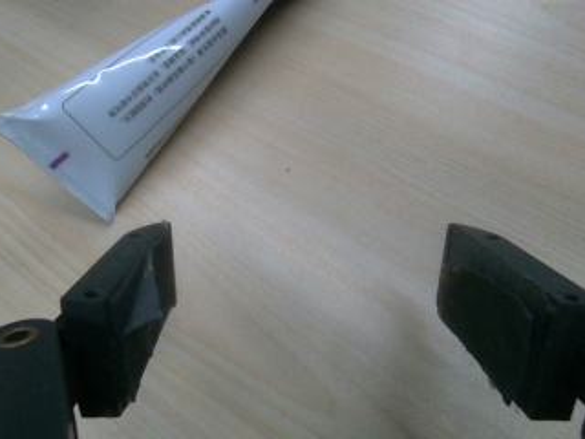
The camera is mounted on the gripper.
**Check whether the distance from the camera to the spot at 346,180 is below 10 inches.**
Yep.

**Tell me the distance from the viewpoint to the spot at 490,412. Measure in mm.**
Approximately 114 millimetres.

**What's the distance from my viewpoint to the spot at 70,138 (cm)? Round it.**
The camera is 13 centimetres from the spot at 70,138.

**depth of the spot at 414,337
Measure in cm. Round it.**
The depth is 12 centimetres.

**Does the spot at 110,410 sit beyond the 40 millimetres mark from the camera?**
Yep.

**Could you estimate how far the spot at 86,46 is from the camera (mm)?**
Its depth is about 184 millimetres.

